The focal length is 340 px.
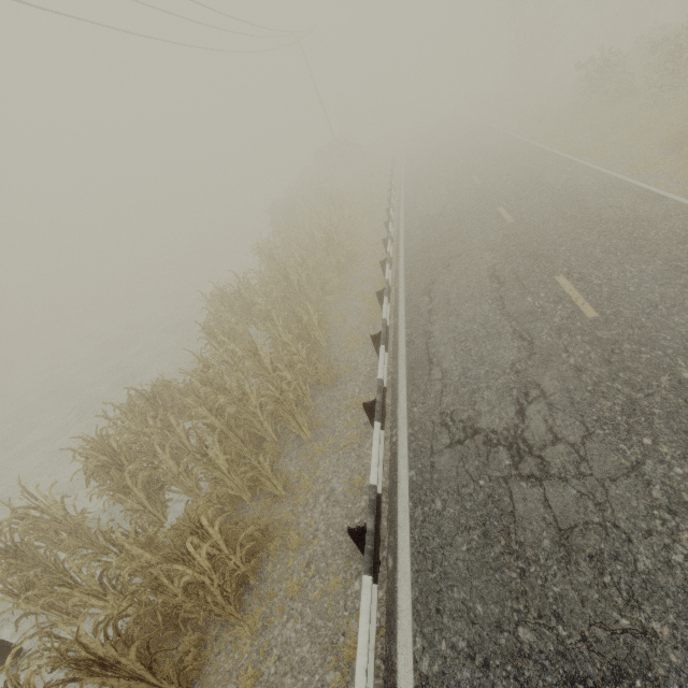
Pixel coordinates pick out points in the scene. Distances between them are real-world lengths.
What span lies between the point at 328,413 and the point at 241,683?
4171mm

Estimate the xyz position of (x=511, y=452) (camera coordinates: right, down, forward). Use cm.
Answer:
(236, 152, 485)

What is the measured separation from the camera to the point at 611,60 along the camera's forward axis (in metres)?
18.1

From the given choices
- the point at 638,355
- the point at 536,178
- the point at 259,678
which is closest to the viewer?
the point at 259,678

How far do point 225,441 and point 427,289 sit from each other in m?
6.43

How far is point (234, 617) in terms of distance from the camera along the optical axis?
4516 mm

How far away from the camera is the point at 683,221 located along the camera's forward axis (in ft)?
25.8

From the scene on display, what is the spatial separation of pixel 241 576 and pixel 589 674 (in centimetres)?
409

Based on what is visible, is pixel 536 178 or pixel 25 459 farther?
pixel 536 178

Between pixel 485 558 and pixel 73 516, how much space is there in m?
7.27

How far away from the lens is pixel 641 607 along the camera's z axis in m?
3.16

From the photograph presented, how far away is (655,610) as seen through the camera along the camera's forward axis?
3.12 m

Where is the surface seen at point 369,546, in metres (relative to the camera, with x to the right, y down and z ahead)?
(0.28, 2.21, 3.75)

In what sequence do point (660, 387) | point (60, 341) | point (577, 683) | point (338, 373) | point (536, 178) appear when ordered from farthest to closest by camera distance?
1. point (60, 341)
2. point (536, 178)
3. point (338, 373)
4. point (660, 387)
5. point (577, 683)

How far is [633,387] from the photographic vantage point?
4.92 meters

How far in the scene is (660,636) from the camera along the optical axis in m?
2.98

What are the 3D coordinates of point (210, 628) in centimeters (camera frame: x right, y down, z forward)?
(-180, 382, 462)

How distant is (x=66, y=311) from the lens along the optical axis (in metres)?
34.1

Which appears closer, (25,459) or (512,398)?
(512,398)

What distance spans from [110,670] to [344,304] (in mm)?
9284

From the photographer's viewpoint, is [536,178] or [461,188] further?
[461,188]

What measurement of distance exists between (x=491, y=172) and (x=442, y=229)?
6.35 meters
